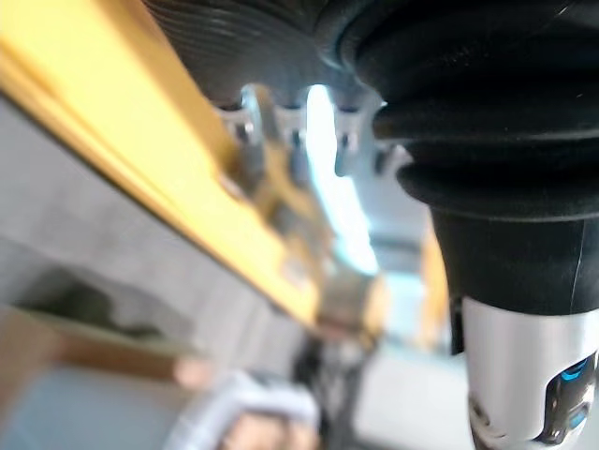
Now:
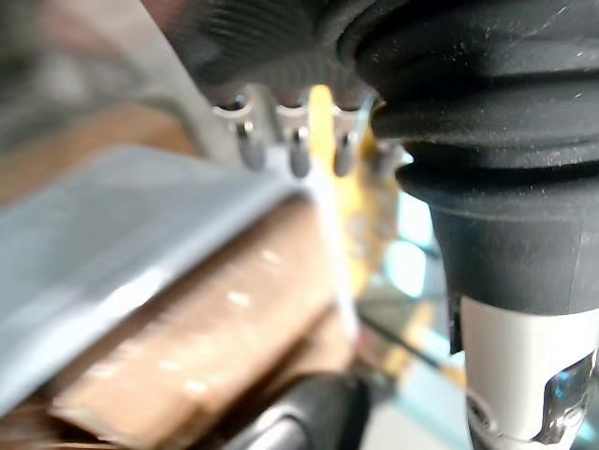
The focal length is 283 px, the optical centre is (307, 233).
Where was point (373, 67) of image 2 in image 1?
on the gripper
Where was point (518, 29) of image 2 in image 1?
on the gripper
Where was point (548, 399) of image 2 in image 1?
on the gripper
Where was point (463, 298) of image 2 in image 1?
on the gripper
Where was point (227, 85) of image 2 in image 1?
on the gripper
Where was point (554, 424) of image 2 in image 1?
on the gripper
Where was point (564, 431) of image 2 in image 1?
on the gripper
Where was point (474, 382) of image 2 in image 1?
on the gripper
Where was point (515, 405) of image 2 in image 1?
on the gripper
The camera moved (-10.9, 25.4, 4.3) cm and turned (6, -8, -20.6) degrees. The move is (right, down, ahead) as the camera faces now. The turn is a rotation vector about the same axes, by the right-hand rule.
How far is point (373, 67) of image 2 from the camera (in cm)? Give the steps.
Match in image 1: it moves with the camera, so can't triangulate
Estimated depth ≈ 6.3 cm
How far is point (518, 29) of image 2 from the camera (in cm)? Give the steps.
Match in image 1: it moves with the camera, so can't triangulate
Estimated depth ≈ 4.2 cm
